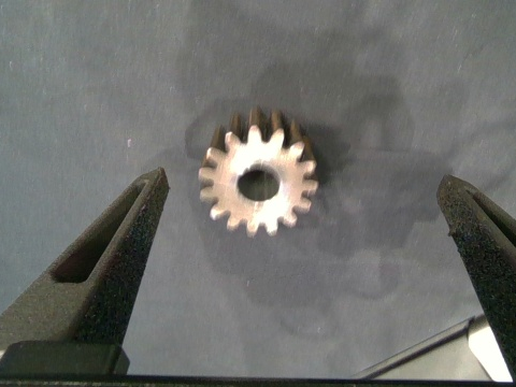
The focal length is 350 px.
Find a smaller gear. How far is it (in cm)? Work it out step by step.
Location: (251, 154)
Edge pixels: (241, 222), (282, 119)
Size in pixels = √((282 - 241)² + (222 - 119)²) = 111 px
Real size ≈ 4.1 cm
Depth = focal length · real size / size in pixels = 350 · 4.1 / 111 = 12.9 cm
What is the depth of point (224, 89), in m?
0.13
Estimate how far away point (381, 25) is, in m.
0.12
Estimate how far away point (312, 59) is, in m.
0.13
